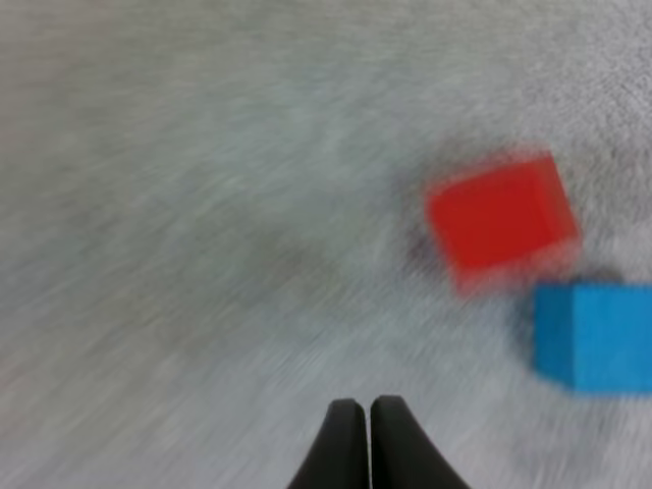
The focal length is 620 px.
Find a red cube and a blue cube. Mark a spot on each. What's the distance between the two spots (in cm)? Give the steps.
Red cube: pixel (503, 224), depth ≈ 20.7 cm
Blue cube: pixel (592, 326), depth ≈ 21.3 cm
Difference in the image plane ≈ 4.7 cm
Depth difference = 21.3 - 20.7 = 0.6 cm
Total distance = sqrt(difference in the image plane^2 + depth difference^2) = sqrt(4.7^2 + 0.6^2) = 4.7 cm
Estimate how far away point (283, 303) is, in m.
0.24
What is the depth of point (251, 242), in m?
0.24
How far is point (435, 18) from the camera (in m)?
0.24
